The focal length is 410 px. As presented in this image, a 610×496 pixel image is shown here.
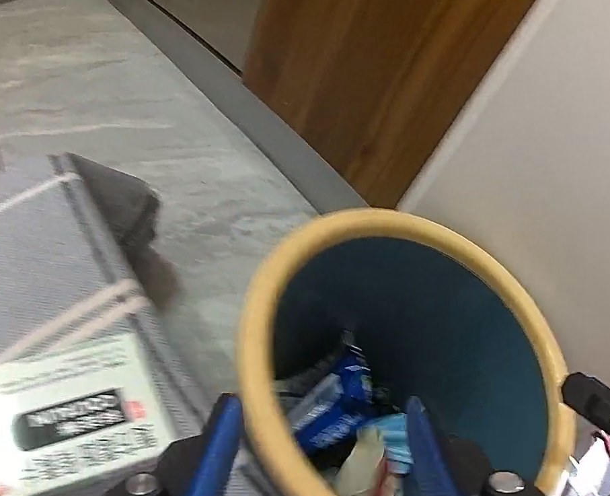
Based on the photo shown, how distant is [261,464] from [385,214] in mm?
204

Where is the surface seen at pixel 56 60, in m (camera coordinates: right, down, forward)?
(-0.593, -0.473, 0.794)

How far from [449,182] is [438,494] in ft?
1.078

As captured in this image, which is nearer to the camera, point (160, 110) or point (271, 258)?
point (271, 258)

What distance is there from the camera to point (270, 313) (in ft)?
0.763

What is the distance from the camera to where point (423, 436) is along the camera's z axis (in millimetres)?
91

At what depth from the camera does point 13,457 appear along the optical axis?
0.452ft

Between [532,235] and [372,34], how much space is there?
13.05 inches

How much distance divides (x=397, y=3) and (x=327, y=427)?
0.491 metres

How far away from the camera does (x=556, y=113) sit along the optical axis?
266 mm

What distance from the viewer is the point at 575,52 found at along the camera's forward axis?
0.775 feet

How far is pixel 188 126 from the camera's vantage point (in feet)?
2.460

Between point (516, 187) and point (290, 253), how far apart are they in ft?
0.656

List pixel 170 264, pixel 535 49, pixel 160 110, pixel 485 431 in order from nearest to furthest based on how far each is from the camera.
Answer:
pixel 535 49 < pixel 485 431 < pixel 170 264 < pixel 160 110

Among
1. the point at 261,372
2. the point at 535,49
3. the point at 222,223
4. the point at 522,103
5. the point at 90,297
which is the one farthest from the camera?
the point at 222,223

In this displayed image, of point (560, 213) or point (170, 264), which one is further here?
point (170, 264)

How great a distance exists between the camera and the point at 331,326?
398 mm

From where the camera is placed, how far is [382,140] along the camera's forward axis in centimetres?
53.7

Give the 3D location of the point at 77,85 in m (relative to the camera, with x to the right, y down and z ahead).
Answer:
(-0.486, -0.365, 0.748)

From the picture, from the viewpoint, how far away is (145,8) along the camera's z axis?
91.3 centimetres

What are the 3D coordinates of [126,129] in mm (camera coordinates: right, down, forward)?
(-327, -226, 696)

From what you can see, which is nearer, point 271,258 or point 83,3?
point 271,258

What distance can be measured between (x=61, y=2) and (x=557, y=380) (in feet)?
5.154
